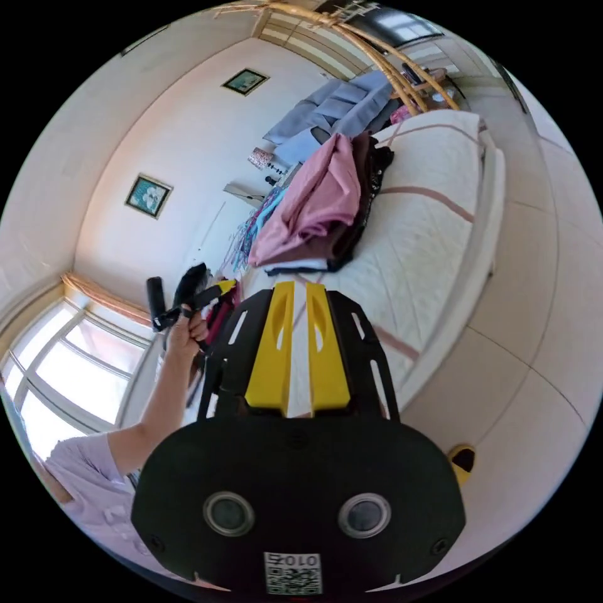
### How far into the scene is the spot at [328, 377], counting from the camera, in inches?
2.7 inches

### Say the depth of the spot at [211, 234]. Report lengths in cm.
155.2 centimeters

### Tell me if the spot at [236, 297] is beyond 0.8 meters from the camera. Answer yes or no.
no

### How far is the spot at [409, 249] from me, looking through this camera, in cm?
16.3 centimeters

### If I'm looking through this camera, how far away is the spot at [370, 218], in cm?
21.2 centimeters

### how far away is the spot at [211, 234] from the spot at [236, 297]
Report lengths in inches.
55.2 inches

